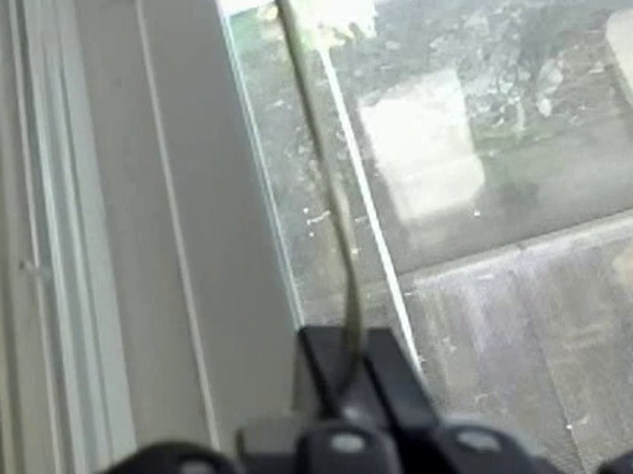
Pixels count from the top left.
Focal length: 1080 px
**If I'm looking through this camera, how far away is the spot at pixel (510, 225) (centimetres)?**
39.7 centimetres.

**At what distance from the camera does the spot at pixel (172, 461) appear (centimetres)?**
11.8 centimetres.

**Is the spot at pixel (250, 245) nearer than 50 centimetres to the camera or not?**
Yes.

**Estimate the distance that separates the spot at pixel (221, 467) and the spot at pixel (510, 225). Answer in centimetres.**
28.8 centimetres.

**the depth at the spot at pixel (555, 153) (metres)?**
0.405 metres.

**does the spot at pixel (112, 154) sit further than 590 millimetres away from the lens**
No.

